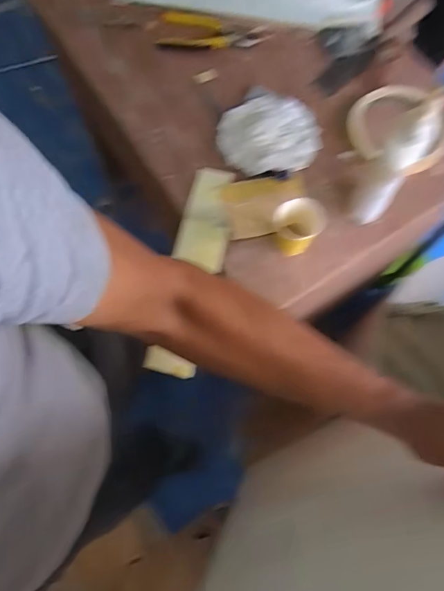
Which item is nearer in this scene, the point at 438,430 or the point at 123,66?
the point at 438,430

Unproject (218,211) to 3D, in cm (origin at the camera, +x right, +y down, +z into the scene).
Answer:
(-0.6, -15.5, 75.8)

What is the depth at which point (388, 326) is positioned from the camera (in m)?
1.137

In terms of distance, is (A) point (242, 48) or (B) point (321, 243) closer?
(B) point (321, 243)

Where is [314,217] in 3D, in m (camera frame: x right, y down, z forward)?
(0.151, -0.126, 0.667)

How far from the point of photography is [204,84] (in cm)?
85.4

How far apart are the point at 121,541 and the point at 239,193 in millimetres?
1139

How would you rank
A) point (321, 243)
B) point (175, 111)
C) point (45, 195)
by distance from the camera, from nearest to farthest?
point (45, 195) < point (321, 243) < point (175, 111)

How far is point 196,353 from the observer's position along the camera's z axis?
0.367 meters

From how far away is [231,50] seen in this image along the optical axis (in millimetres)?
879

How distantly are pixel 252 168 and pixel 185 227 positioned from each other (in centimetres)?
16.6

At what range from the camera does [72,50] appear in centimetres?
102.5

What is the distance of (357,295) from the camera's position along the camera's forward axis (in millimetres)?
1592

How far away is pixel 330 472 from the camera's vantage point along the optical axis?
69.3 centimetres

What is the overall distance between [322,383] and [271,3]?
3.223ft

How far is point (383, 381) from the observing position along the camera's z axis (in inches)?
14.19

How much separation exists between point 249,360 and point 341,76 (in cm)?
73.5

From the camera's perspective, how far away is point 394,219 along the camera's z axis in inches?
29.79

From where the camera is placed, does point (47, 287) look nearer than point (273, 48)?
Yes

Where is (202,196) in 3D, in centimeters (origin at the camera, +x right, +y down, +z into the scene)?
(-3.6, -18.6, 76.9)

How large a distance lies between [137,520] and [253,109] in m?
1.233

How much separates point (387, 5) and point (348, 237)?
0.524 m

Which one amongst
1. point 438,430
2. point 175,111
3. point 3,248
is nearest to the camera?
point 3,248
